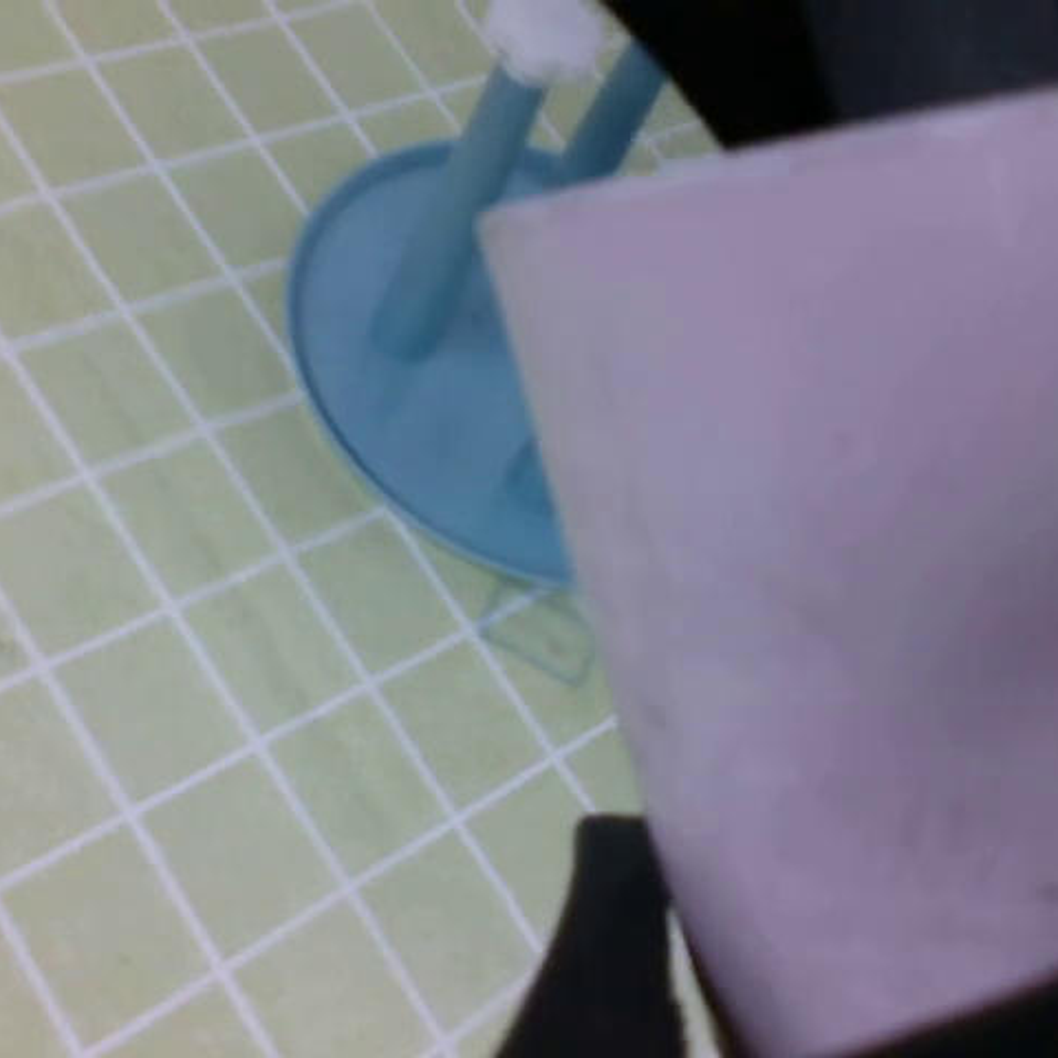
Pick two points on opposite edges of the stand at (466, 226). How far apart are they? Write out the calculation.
Physical size ≈ 14.4 cm
Endpoints: (412, 518), (497, 67)
Apparent size = √((497 - 412)² + (518 - 67)²) = 459 px
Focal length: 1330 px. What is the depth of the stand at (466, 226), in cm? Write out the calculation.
Distance from the camera = focal length · physical size / apparent size = 1330 · 14.4 / 459 = 41.7 cm
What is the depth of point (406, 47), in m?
0.549
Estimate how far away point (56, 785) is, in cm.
36.7
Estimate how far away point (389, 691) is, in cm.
41.5
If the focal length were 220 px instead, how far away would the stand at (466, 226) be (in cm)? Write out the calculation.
Distance from the camera = focal length · physical size / apparent size = 220 · 14.4 / 459 = 6.9 cm
